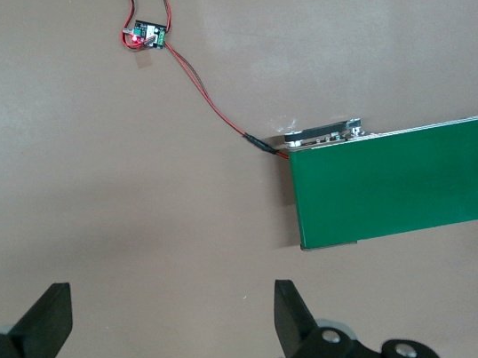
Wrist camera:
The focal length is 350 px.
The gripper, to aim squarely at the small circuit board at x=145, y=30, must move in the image up.
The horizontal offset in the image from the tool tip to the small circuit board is 69 mm left.
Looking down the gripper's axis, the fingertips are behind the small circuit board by 382 mm.
